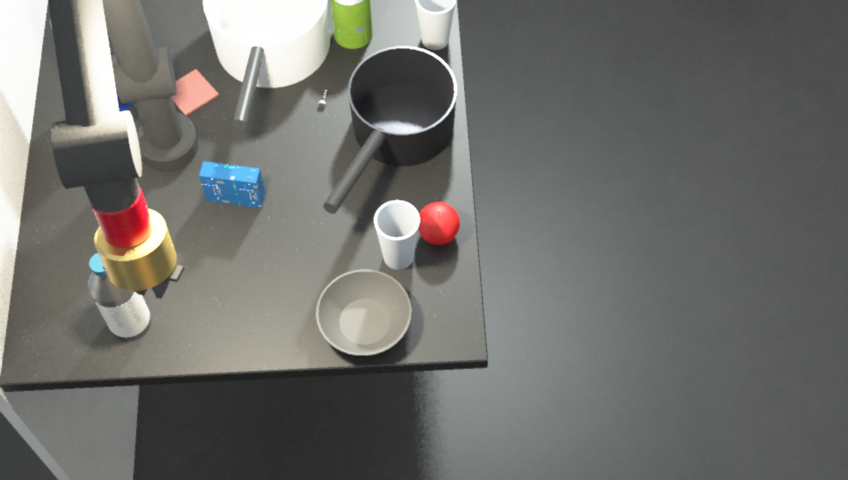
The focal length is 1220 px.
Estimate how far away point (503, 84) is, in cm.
309.5
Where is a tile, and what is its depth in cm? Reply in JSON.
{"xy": [193, 92], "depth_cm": 201.2}
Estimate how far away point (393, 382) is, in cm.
269.9
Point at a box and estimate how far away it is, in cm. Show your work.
Position in the image: (232, 184)
Edge pixels: (200, 180), (264, 188)
Size in the image = √((264 − 200)² + (188 − 180)²) = 64 px
Actual size ≈ 9.8 cm
Depth = focal length × actual size / size in the image = 1220 × 9.8 / 64 = 186.8 cm
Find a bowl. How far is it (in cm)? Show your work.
Position in the image: (363, 312)
Edge pixels: (316, 312), (410, 312)
Size in the image = 410 − 316 = 94 px
Actual size ≈ 13.8 cm
Depth = focal length × actual size / size in the image = 1220 × 13.8 / 94 = 179.1 cm
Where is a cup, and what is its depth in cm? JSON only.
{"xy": [397, 226], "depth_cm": 183.3}
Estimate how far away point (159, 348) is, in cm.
179.2
